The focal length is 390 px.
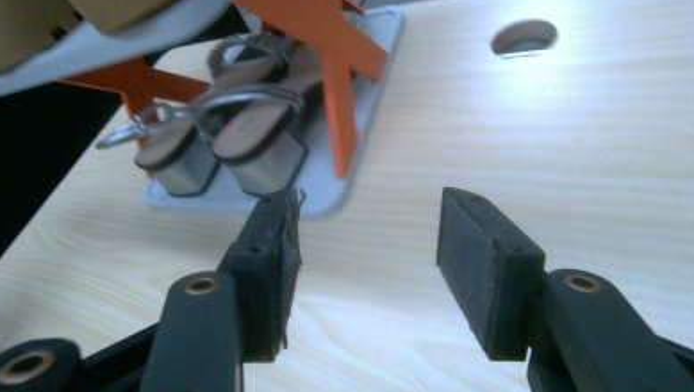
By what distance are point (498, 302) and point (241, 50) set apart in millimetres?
447

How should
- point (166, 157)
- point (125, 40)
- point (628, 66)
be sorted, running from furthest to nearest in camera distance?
point (166, 157)
point (628, 66)
point (125, 40)

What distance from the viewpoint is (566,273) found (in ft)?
0.23

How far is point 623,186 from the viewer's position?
8.77 inches

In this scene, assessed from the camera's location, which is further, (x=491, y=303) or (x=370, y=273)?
(x=370, y=273)

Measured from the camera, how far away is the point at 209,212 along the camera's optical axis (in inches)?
14.14

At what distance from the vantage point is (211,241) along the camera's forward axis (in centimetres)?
33.7

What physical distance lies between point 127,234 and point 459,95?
1.147ft

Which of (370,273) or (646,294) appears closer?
(646,294)

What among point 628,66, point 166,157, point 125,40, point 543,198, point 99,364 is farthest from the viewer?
point 166,157

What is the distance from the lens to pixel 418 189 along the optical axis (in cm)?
28.0

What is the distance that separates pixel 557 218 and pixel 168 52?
2.046ft

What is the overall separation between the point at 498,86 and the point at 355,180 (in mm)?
133

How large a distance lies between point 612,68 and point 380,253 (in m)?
0.20

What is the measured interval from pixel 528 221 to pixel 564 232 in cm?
2.0

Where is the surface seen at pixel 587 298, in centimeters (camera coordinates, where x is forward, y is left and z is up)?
(6.5, -3.9, -1.7)

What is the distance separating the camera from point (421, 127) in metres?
0.31

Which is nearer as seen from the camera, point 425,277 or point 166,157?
point 425,277

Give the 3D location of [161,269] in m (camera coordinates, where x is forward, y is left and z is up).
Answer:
(0.344, 0.167, -0.067)

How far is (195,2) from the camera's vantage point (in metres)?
0.17

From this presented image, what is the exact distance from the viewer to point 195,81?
1.402 ft

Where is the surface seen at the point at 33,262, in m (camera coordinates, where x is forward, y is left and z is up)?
(0.438, 0.366, -0.078)

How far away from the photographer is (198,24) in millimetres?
173
